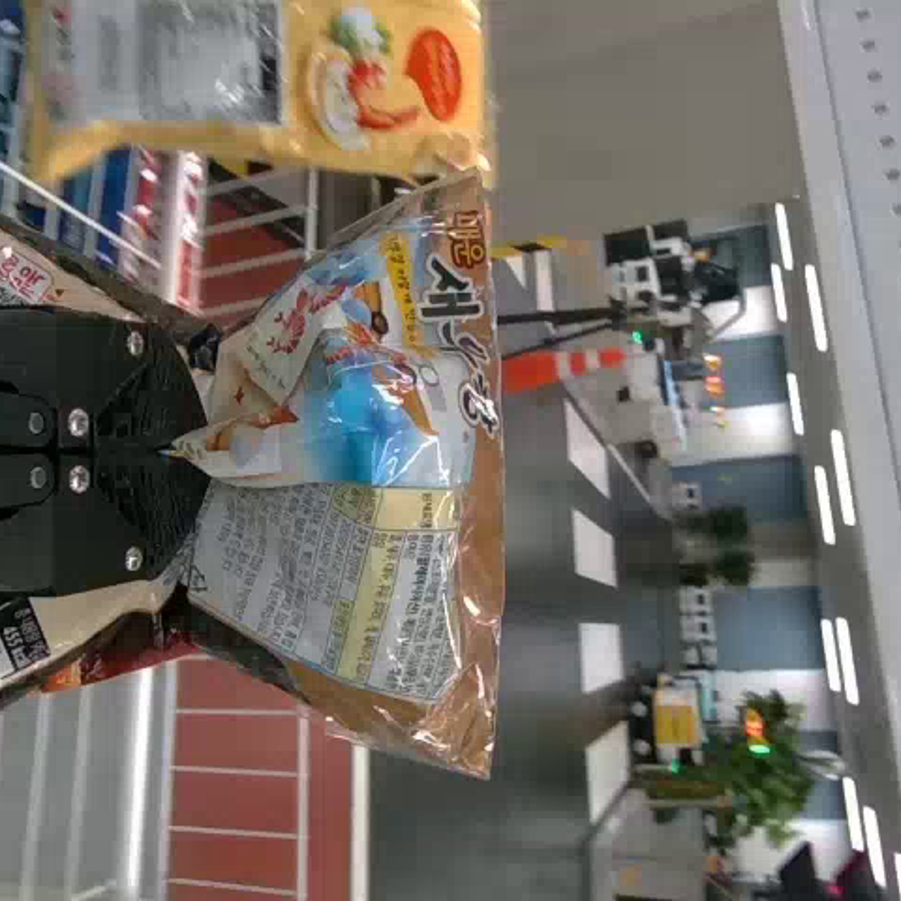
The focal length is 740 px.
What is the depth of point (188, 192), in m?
0.457
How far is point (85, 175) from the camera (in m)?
0.400
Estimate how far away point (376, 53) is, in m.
0.369
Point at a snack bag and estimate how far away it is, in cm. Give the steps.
Location: (357, 85)
Edges: (35, 91), (482, 84)
Apparent size = sqrt((482 - 35)**2 + (91 - 84)**2) = 447 px
Physical size ~ 21.9 cm
Depth = focal length * physical size / apparent size = 740 * 21.9 / 447 = 36.3 cm
